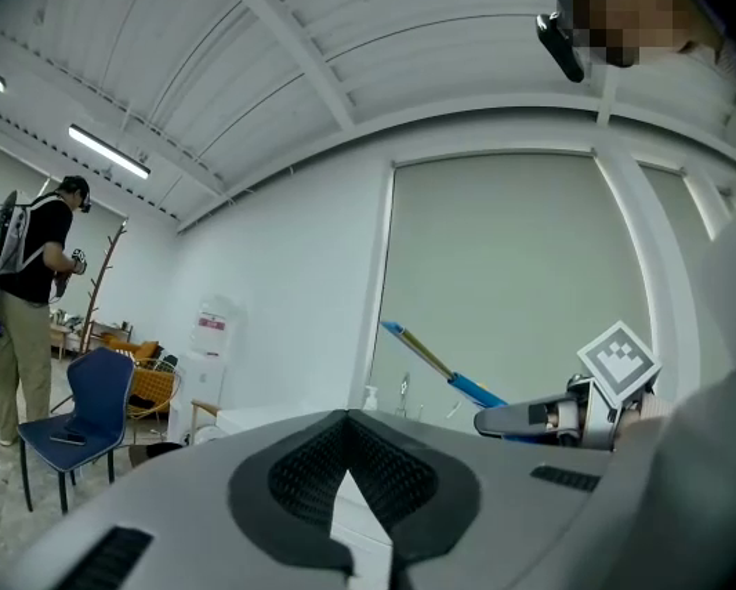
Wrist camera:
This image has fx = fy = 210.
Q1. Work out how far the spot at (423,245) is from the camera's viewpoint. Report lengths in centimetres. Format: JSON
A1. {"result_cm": 122}

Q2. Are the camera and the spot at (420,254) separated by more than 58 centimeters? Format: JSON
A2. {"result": true}

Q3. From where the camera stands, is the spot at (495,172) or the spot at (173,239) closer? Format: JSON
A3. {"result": "spot at (495,172)"}

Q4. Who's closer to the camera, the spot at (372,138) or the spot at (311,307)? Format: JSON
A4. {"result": "spot at (311,307)"}

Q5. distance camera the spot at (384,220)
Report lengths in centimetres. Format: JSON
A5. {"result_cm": 132}

